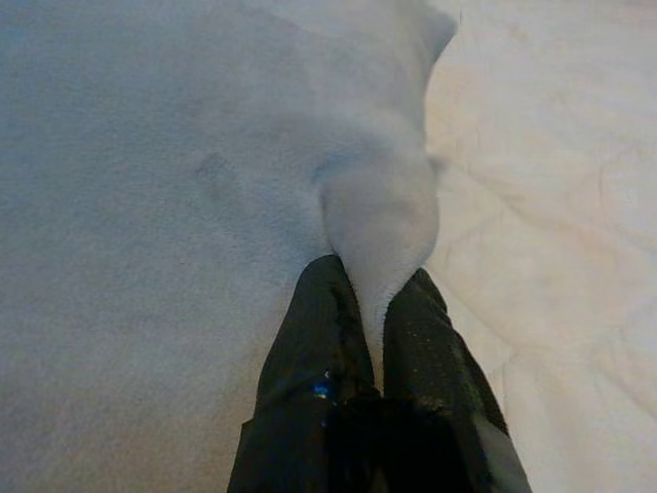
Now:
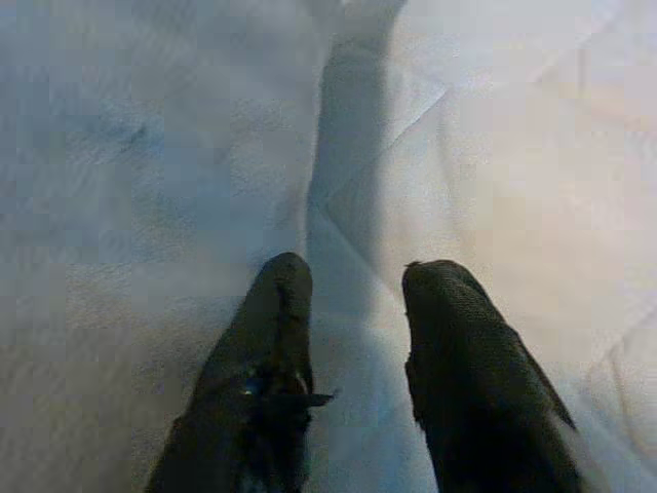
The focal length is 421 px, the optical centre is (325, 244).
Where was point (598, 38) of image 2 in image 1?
[468, 236]
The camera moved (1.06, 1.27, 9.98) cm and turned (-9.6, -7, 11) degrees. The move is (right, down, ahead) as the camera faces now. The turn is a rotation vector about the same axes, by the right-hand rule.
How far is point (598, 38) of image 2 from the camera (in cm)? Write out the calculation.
Match in image 1: (468, 236)
Lens distortion: small
Without the rotation = (468, 236) rotated by (9.6, 7, -11) degrees = (521, 128)
Disparity in y = 128 − 38 = 90 px
Pixels from centre = 128 − 244 = -116 px
Depth = (focal length × move down − pixels from centre × move ahead) / disparity = (421 × 1.27 − (-116) × 9.98) / 90 = (534.67 − (-1157.68)) / 90 = 1692.35 / 90 = 18.8 cm
